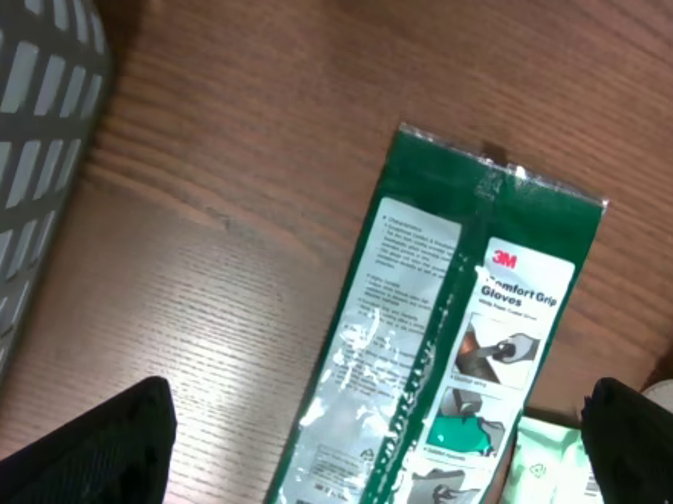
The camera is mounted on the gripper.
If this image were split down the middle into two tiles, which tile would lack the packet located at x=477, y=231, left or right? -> left
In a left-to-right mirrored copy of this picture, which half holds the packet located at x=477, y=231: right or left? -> left
